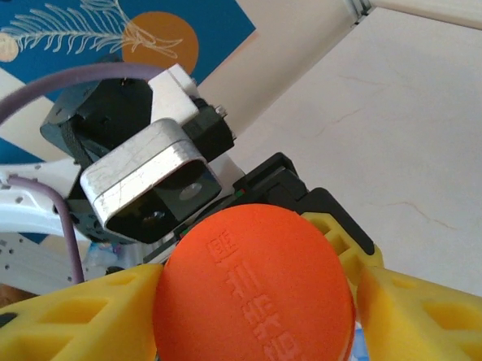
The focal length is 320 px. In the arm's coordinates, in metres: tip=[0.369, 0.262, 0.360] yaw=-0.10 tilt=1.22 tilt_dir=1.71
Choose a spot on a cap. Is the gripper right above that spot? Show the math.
Cap: at (252, 288)
Where the gripper would land: (263, 280)
Error right in the image: about 0.006 m (as if seen from straight overhead; perspective puts the point's pixel left of the landing spot)
Error up in the image: about -0.007 m
Image right, in the arm's axes = (cos(yaw), sin(yaw)) = (cos(-0.10), sin(-0.10)) = (0.995, -0.100)
Image up, in the arm's axes = (-sin(yaw), cos(yaw)) = (0.100, 0.995)
Move = error right * image right + error up * image up = 0.006 * (0.995, -0.100) + (-0.007) * (0.100, 0.995) = (0.005, -0.008) m
Goal = tip + move = (0.369, 0.262) + (0.005, -0.008) = (0.374, 0.254) m
Distance to move = sqrt(0.005^2 + (-0.008)^2) = 0.009 m
Lined up (within 0.02 m)? 0.009 < 0.02, so yes
